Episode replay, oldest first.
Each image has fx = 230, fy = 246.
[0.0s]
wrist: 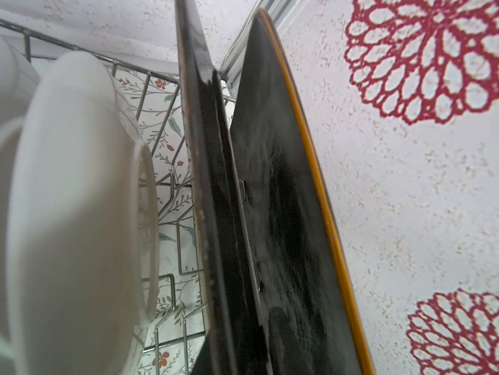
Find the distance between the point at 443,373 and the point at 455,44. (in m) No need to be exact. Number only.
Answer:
0.38
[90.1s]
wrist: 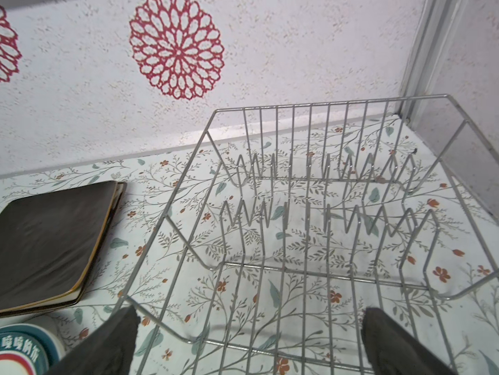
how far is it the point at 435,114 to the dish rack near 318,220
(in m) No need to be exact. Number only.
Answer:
0.34
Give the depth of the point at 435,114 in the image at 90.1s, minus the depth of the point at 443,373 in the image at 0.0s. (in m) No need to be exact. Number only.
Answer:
0.15
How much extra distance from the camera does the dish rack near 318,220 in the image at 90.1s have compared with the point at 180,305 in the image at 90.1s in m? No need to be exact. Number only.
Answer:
0.05
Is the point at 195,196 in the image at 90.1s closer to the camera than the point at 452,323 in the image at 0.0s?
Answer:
No.
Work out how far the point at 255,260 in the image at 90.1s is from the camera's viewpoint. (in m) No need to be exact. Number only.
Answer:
0.32
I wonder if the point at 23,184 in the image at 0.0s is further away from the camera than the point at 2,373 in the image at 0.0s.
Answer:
No.
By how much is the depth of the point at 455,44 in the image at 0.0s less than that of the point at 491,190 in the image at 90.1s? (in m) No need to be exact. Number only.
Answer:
0.12
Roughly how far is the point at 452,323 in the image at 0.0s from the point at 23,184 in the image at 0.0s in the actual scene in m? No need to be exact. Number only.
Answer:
0.42
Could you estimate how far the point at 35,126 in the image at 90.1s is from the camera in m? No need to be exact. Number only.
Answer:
0.52
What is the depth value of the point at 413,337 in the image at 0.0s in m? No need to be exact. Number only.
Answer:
0.33
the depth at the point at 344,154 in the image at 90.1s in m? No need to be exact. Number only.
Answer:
0.43
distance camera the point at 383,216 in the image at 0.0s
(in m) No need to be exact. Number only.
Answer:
0.33
